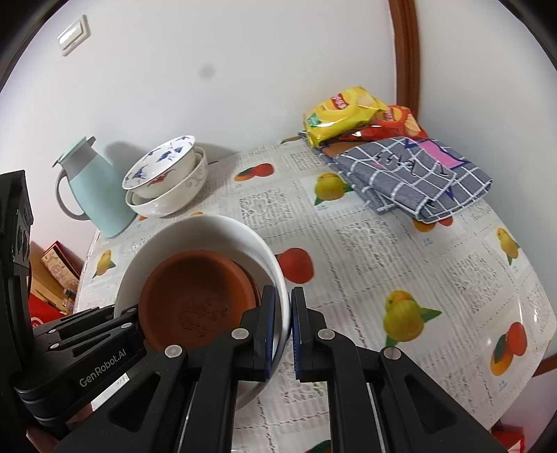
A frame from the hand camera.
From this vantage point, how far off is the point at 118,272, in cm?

about 32.1 centimeters

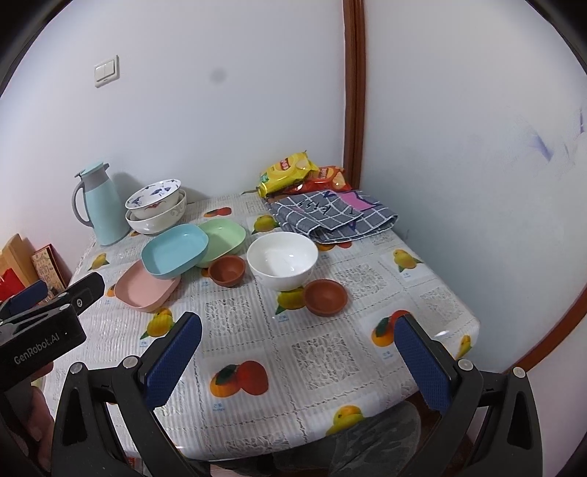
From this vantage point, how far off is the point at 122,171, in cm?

about 53.1 centimeters

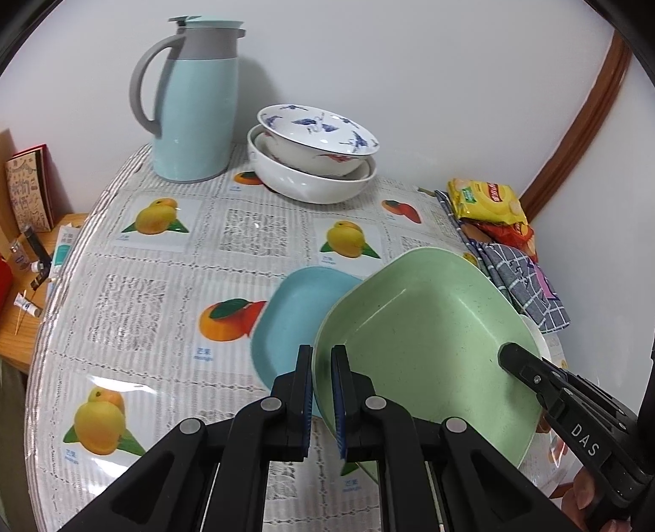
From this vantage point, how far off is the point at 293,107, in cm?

about 37.4 centimeters

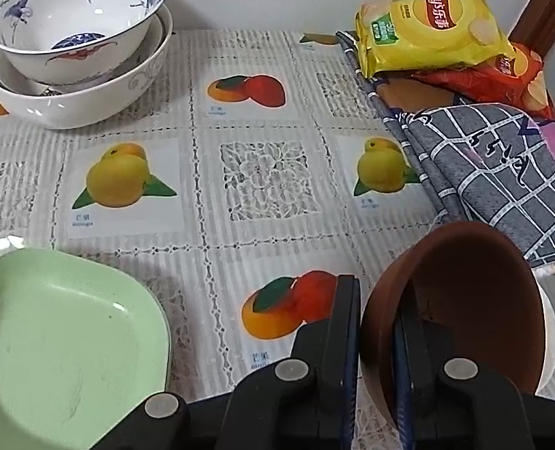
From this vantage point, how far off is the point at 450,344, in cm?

about 8.7 centimeters

